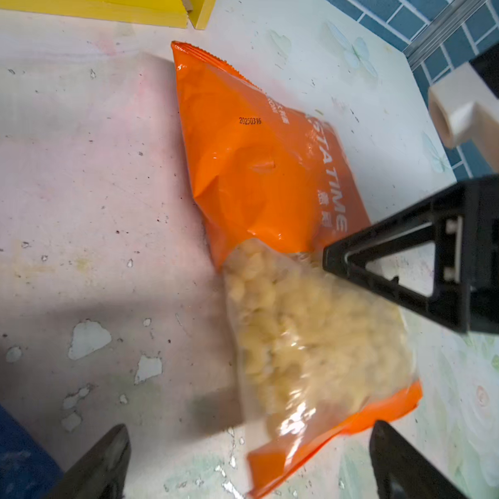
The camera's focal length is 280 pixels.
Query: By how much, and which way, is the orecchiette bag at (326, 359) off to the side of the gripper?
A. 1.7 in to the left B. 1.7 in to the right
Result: B. 1.7 in to the right
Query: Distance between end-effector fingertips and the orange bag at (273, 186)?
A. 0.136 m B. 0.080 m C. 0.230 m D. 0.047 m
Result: A. 0.136 m
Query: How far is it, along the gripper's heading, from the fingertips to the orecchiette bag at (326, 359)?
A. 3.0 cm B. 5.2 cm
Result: B. 5.2 cm
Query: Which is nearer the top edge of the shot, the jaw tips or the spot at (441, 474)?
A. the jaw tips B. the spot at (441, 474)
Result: A. the jaw tips
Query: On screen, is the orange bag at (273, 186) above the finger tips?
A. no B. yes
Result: B. yes
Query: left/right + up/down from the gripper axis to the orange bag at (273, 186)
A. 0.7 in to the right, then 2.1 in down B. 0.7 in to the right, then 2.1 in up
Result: B. 0.7 in to the right, then 2.1 in up
